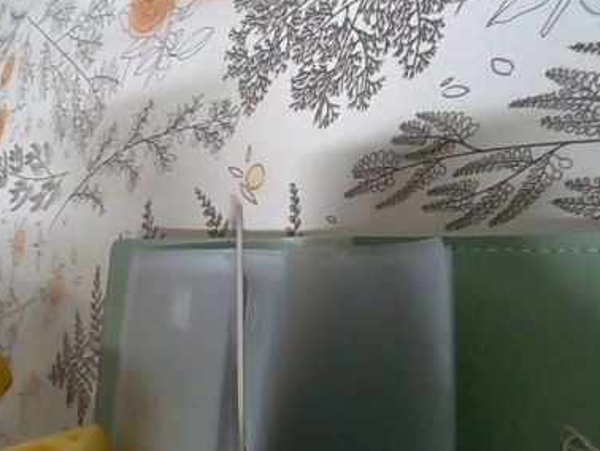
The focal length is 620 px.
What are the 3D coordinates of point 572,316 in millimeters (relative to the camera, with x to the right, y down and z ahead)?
(44, 15, 105)

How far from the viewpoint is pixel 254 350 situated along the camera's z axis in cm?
14.3

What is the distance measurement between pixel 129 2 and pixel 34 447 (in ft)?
0.614

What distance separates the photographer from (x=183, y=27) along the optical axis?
0.223 meters

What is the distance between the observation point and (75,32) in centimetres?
30.1

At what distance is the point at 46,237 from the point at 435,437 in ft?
0.707

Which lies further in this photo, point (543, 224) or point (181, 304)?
point (181, 304)

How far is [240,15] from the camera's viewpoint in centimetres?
19.9

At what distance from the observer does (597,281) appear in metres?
0.104

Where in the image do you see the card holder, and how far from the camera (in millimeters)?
[548, 380], 105 millimeters

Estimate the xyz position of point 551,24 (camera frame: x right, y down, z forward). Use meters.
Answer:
(0.046, -0.037, 0.123)

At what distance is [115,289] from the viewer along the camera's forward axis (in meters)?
0.196

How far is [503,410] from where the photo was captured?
0.108 m

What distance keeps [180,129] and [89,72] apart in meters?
0.094

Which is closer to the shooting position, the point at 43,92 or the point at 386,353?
the point at 386,353

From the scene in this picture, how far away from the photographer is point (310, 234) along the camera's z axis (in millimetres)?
154
